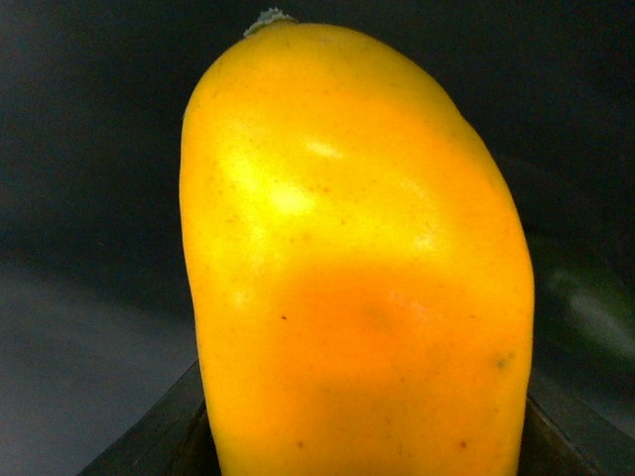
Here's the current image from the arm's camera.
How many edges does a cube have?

A cube has twelve edges.

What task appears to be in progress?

Grasping or handling produce

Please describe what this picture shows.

The picture shows a close view of a smooth, rounded, yellow-orange fruit or vegetable with a few small dark specks and a short stem stub, set against a dark, blurry background.

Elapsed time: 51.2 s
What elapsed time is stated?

51.2 s

How far from the camera would you say the spot at [396, 330] is? No need to be exact.

Maybe 58 mm.

